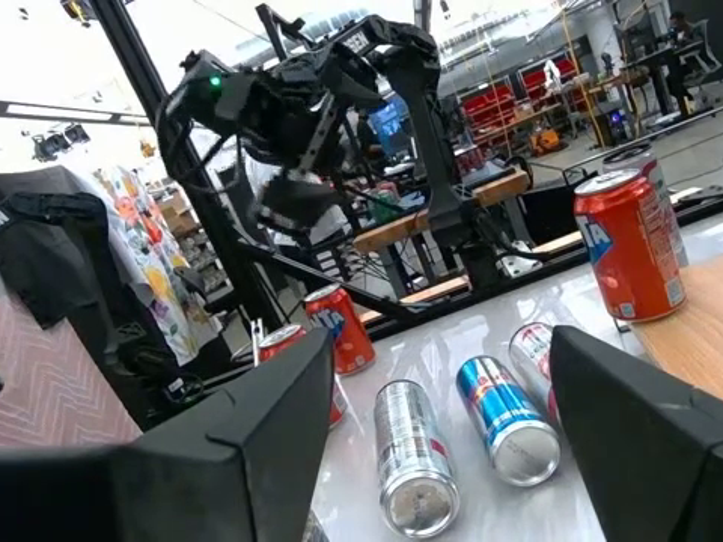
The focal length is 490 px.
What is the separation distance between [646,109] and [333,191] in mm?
4720

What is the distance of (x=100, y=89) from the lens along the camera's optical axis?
354.3 centimetres

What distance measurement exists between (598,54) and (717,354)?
474.5cm

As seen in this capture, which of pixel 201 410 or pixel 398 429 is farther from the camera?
pixel 398 429

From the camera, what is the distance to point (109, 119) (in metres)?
3.64

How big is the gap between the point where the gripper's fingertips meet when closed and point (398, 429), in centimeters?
30.5

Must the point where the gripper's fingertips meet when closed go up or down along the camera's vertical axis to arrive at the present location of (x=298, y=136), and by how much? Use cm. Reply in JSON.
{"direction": "up", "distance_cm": 15.3}

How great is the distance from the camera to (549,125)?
4.37m

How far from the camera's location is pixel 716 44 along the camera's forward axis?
12.983 feet

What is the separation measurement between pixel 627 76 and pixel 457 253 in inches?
170.58

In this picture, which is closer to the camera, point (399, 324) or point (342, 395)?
point (342, 395)

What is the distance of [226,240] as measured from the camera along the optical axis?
82.6 centimetres

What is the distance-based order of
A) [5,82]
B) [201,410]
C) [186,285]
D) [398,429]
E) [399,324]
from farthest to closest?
[186,285] → [5,82] → [399,324] → [398,429] → [201,410]

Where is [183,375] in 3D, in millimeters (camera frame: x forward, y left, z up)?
(946, 335, -198)

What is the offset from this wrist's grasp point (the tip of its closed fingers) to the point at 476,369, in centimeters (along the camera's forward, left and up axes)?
(33.3, -8.8, -7.3)

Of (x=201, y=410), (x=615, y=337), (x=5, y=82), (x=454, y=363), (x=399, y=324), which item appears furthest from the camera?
(x=5, y=82)

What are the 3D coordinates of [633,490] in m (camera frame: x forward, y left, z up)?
(0.070, -0.041, -0.033)

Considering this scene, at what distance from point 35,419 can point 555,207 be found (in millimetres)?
2629

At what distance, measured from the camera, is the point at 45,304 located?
7.757ft

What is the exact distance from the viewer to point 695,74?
3991mm

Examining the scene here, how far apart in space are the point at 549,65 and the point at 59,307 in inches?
163.70

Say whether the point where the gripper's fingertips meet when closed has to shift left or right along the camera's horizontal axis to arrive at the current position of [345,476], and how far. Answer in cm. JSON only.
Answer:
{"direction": "left", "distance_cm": 3.3}

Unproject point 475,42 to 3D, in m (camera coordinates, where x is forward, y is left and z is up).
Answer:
(4.313, -1.034, 2.068)

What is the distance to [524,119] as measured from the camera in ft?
14.33

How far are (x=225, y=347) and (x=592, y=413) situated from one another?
3.85 meters

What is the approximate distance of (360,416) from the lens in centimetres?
57.6

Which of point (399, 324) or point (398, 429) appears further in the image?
point (399, 324)
